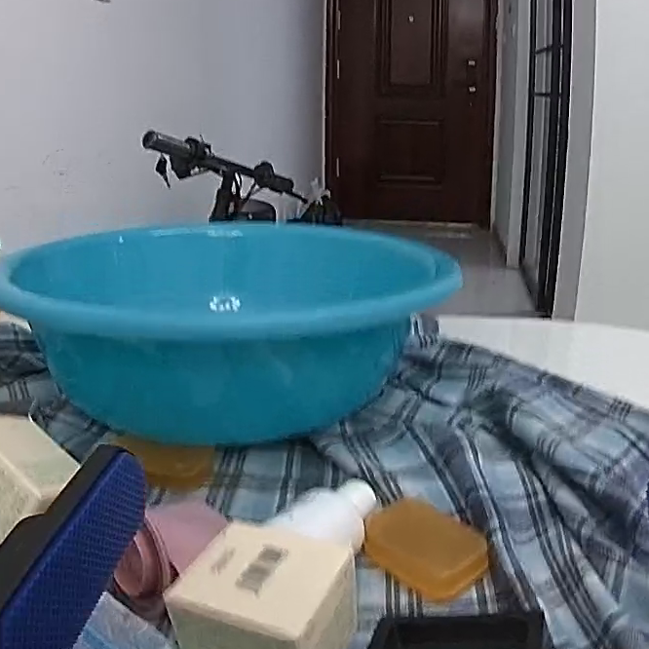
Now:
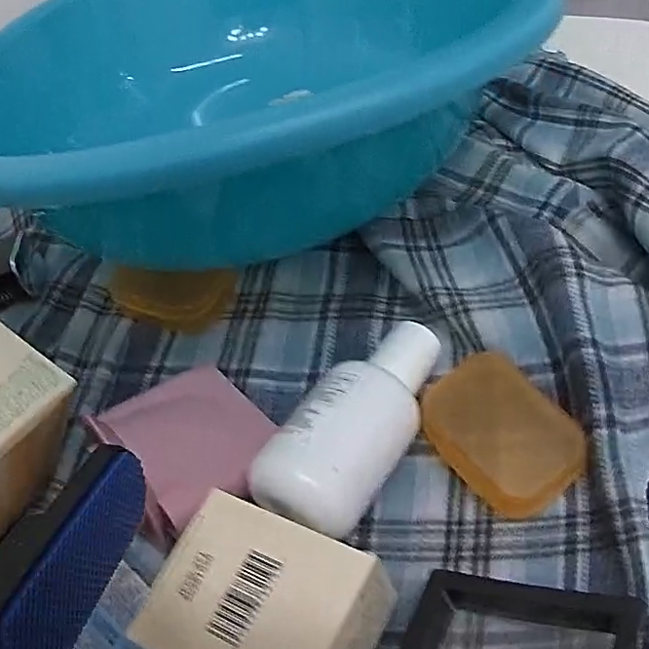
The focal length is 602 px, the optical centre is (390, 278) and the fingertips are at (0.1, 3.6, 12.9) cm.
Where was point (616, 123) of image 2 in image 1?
[498, 373]
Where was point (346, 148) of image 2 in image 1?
[306, 351]
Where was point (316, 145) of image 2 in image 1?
[287, 334]
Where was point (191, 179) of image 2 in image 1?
[199, 336]
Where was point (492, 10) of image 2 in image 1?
[410, 283]
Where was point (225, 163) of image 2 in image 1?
[223, 331]
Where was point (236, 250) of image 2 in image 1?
[218, 428]
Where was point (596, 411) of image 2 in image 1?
[493, 524]
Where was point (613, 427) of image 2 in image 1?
[507, 537]
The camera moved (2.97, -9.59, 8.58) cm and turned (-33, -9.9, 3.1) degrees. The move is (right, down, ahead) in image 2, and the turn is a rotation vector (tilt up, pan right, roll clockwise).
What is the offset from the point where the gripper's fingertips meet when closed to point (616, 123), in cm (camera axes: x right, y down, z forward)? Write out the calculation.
Same point in image 1: (498, 373)
Lens distortion: too large to triangulate
Depth ≈ 28.9 cm
Right of the camera ≈ 11.7 cm
Down from the camera ≈ -8.1 cm
Offset = (right, down, depth) - fingertips = (11.7, -8.1, 28.9) - (0.1, 3.6, 12.9) = (11.6, -11.7, 16.0) cm
Would the fingertips close on that exact spot? no
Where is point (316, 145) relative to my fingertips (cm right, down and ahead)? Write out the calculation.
Same point in image 1: (287, 334)
Lens distortion: small
Corrected for the turn = (287, 334) rotated by (33, 9.9, -3.1) degrees = (382, -33)
Shift in y = -33 - 145 = -178 px
Pixels from centre = -33 - 278 = -311 px
Depth = (focal length · move down - pixels from centre · move ahead) / shift = (602 · (-9.59) - (-311) · 8.58) / (-178) = (-5773.18 - (-2668.38)) / (-178) = -3104.8 / (-178) = 17.4 cm
Right of the camera = (x - centre x) · depth / focal length = (316 - 390) · 17.4 / 602 = -2.1 cm
Down from the camera = (y - centre y) · depth / focal length = (145 - 278) · 17.4 / 602 = -3.8 cm
Offset = (right, down, depth) - fingertips = (-2.1, -3.8, 17.4) - (0.1, 3.6, 12.9) = (-2.2, -7.4, 4.5) cm
Would the fingertips close on that exact spot? no
